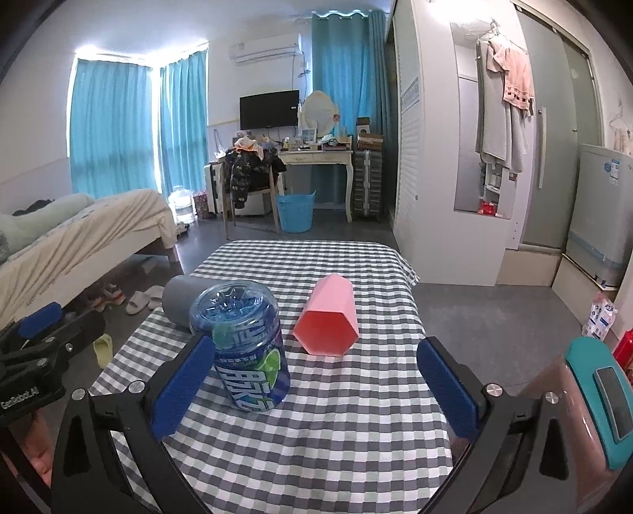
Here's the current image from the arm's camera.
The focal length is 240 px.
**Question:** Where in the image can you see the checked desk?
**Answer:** (348, 415)

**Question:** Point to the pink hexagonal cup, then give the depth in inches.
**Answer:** (330, 316), 9.2 inches

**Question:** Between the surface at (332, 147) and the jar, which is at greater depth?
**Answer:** the surface at (332, 147)

